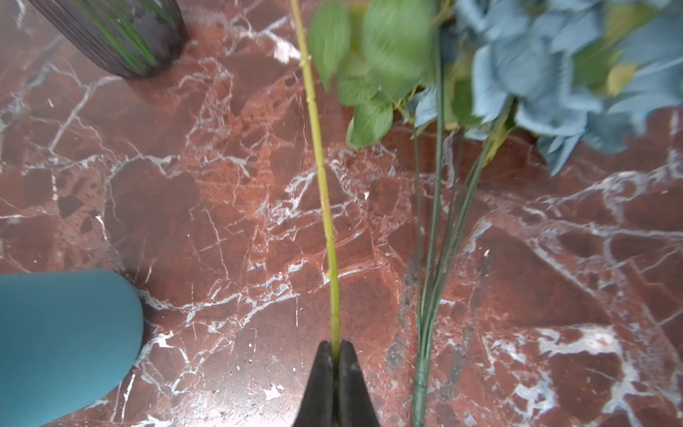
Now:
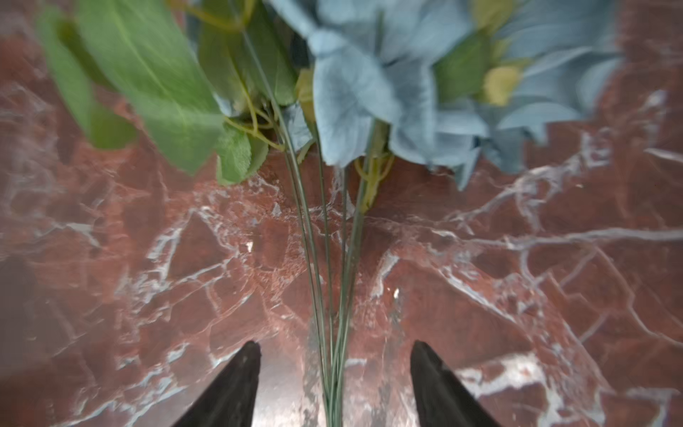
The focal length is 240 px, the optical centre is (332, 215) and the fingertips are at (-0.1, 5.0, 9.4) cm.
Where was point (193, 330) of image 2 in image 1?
[312, 251]
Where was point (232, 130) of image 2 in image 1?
[381, 101]
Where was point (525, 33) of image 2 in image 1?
[635, 48]
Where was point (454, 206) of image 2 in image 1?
[545, 191]
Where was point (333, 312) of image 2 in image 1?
[431, 258]
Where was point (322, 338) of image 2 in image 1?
[419, 277]
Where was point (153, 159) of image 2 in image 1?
[300, 120]
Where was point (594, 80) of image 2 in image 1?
out of view
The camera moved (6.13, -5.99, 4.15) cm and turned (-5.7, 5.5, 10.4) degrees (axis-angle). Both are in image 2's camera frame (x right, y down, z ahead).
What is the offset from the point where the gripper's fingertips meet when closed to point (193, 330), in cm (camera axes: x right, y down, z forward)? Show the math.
Same point in image 1: (312, 251)
Lens distortion: small
Without the rotation = (312, 251) rotated by (5.7, -5.5, -10.4) degrees = (294, 232)
Disparity in x = 294 − 193 = 101 px
Pixels from centre = 294 − 332 = -38 px
Depth = (focal length × move right − pixels from centre × move ahead) ÷ disparity = (240 × 6.13 − (-38) × 4.15) ÷ 101 = (1471.2 − (-157.7)) ÷ 101 = 1628.9 ÷ 101 = 16.1 cm
Right of the camera ≈ -9.3 cm
Down from the camera ≈ 7.2 cm
From the fingertips = (right, down, depth) − fingertips = (-9.3, 7.2, 16.1) − (-0.1, 5.0, 9.4) = (-9.2, 2.2, 6.7) cm
Would the fingertips close on that exact spot? no
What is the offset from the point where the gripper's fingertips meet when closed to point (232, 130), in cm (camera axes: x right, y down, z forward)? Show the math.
Same point in image 1: (381, 101)
Lens distortion: small
Without the rotation = (381, 101) rotated by (5.7, -5.5, -10.4) degrees = (335, 66)
Disparity in x = 335 − 232 = 103 px
Pixels from centre = 335 − 332 = 3 px
Depth = (focal length × move right − pixels from centre × move ahead) ÷ disparity = (240 × 6.13 − 3 × 4.15) ÷ 103 = (1471.2 − 12.45) ÷ 103 = 1458.75 ÷ 103 = 14.2 cm
Right of the camera ≈ -5.9 cm
Down from the camera ≈ -4.7 cm
From the fingertips = (right, down, depth) − fingertips = (-5.9, -4.7, 14.2) − (-0.1, 5.0, 9.4) = (-5.8, -9.7, 4.8) cm
Would the fingertips close on that exact spot? no
